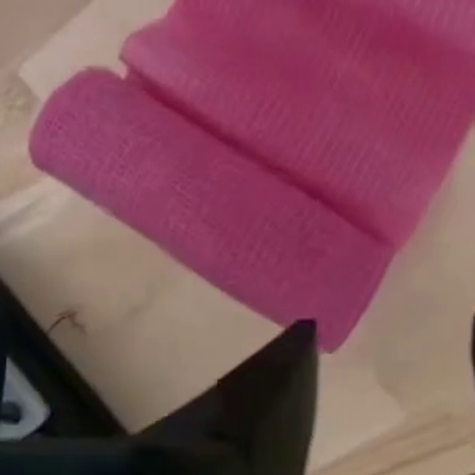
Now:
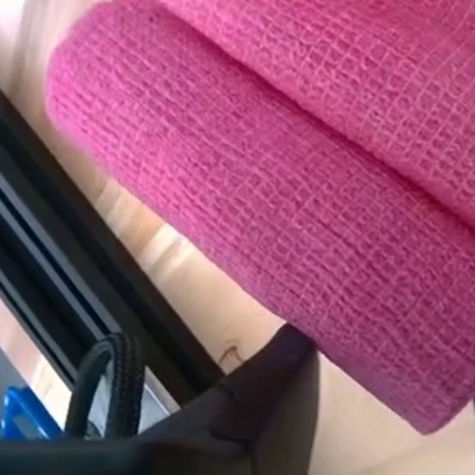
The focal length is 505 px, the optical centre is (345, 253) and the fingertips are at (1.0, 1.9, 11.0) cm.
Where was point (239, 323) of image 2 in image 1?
[85, 293]
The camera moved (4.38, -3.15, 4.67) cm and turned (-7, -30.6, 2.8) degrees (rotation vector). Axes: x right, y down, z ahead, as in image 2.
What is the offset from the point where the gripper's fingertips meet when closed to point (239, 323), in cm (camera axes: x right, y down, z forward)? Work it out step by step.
Same point in image 1: (85, 293)
Lens distortion: small
With the camera's turn undone = (85, 293) rotated by (7, 30.6, -2.8) degrees = (376, 234)
Shift in x = 376 - 239 = 137 px
Pixels from centre = 376 - 345 = 31 px
Depth = (focal length * move right - pixels from centre * move ahead) / shift = (505 * 4.38 - 31 * 4.67) / 137 = (2211.9 - 144.77) / 137 = 2067.13 / 137 = 15.1 cm
Right of the camera = (x - centre x) * depth / focal length = (239 - 345) * 15.1 / 505 = -3.2 cm
Down from the camera = (y - centre y) * depth / focal length = (323 - 253) * 15.1 / 505 = 2.1 cm
Offset = (right, down, depth) - fingertips = (-3.2, 2.1, 15.1) - (1.0, 1.9, 11.0) = (-4.2, 0.2, 4.1) cm
Would closing now pinch that exact spot? no
